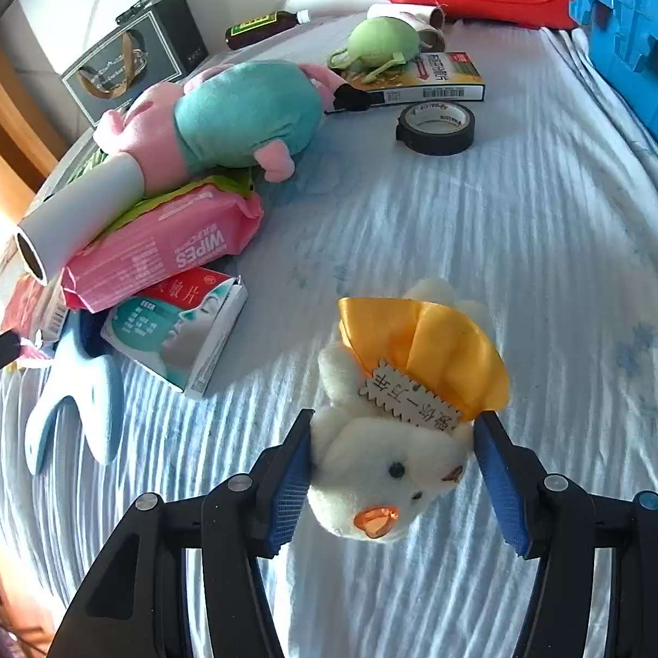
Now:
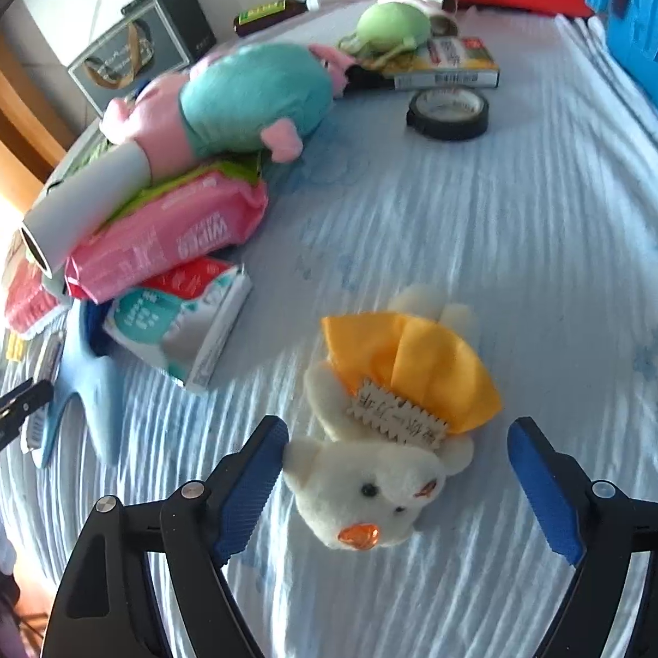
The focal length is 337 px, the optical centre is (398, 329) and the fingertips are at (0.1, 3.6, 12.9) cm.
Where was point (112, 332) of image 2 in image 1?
[110, 339]
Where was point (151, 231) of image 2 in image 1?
[149, 242]
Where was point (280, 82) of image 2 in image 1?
[272, 102]
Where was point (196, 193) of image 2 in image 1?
[193, 205]
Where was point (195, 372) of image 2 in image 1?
[193, 379]
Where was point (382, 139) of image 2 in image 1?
[373, 152]
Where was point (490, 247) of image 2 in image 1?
[477, 255]
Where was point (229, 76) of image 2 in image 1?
[223, 94]
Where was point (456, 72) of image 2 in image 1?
[443, 86]
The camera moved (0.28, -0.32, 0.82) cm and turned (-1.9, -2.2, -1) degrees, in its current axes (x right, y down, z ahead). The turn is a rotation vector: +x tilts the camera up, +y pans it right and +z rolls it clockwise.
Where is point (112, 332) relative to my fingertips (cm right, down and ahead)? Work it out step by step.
Same point in image 1: (110, 339)
Lens distortion: significant, but it mostly cancels in the depth
With the camera's turn undone = (110, 339) rotated by (1.9, 2.2, 1) degrees = (132, 323)
Shift in x = 132 - 112 = 20 px
Pixels from centre = 132 - 398 = -266 px
Depth = (focal length * move right - pixels from centre * move ahead) / shift = (337 * 0.28 - (-266) * 0.82) / 20 = (94.36 - (-218.12)) / 20 = 312.48 / 20 = 15.6 cm
Right of the camera ~ -18.1 cm
Down from the camera ~ 0.2 cm
Offset = (right, down, depth) - fingertips = (-18.1, 0.2, 15.6) - (0.1, 3.6, 12.9) = (-18.2, -3.4, 2.7) cm
Would closing now pinch that exact spot? no
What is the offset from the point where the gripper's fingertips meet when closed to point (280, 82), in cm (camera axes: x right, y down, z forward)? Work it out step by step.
Same point in image 1: (272, 102)
Lens distortion: too large to triangulate
Depth ~ 15.2 cm
Right of the camera ~ -7.1 cm
Down from the camera ~ -14.7 cm
Offset = (right, down, depth) - fingertips = (-7.1, -14.7, 15.2) - (0.1, 3.6, 12.9) = (-7.2, -18.3, 2.3) cm
Would closing now pinch that exact spot? no
